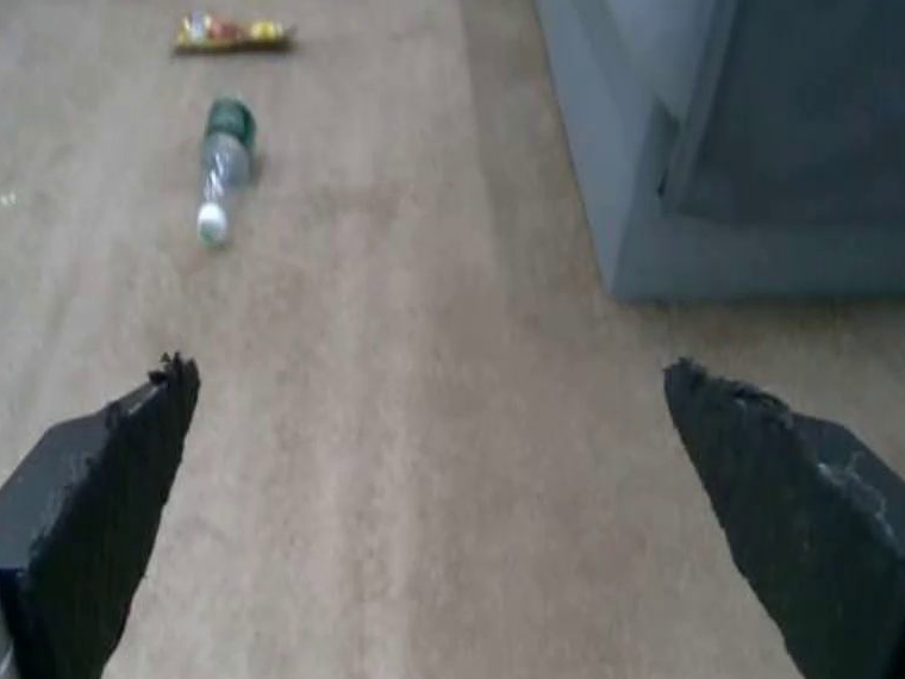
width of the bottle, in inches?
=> Approximately 2.3in.
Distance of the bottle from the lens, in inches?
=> Approximately 27.1in.
